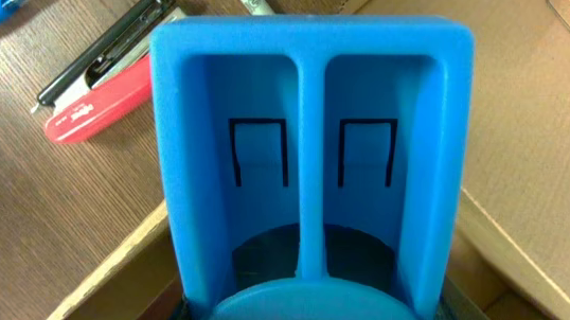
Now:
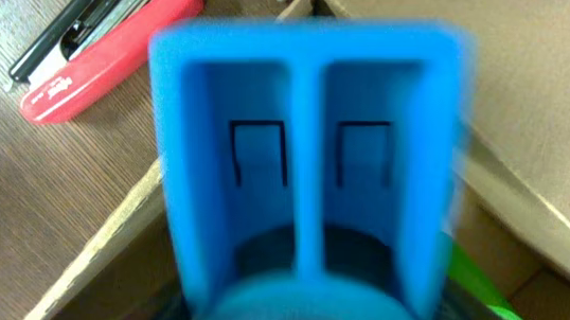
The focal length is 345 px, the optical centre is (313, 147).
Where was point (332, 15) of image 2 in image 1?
hidden
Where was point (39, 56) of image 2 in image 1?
[65, 84]
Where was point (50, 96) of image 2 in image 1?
[72, 120]
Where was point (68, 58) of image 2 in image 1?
[91, 87]
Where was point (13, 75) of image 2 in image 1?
[40, 100]
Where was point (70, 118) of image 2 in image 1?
[86, 139]
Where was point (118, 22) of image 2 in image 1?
[138, 58]
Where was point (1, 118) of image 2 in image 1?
[22, 136]
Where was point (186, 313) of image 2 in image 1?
on the gripper
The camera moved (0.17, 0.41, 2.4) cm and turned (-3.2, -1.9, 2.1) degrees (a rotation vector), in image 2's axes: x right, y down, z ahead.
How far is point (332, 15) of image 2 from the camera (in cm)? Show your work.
In image 1: hidden, so can't triangulate
Depth: about 18.3 cm
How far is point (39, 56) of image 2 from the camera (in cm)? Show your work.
In image 1: (65, 84)
Lens distortion: small
With the camera's turn undone = (65, 84) rotated by (3.2, 1.9, -2.1) degrees = (77, 74)
Disparity in x = 77 - 39 = 38 px
Pixels from centre = 77 - 313 = -236 px
Depth = (focal length * move right - pixels from centre * move ahead) / disparity = (345 * 0.17 - (-236) * 2.4) / 38 = (58.65 - (-566.4)) / 38 = 625.05 / 38 = 16.4 cm
